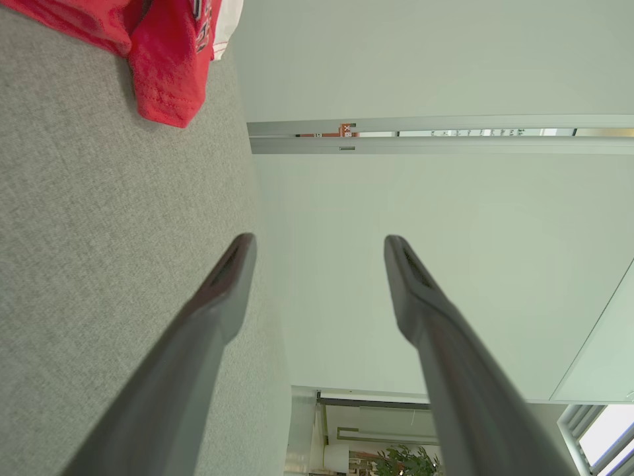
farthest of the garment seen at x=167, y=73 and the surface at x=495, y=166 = The surface at x=495, y=166
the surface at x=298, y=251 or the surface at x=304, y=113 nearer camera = The surface at x=304, y=113
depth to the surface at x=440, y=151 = 711 millimeters
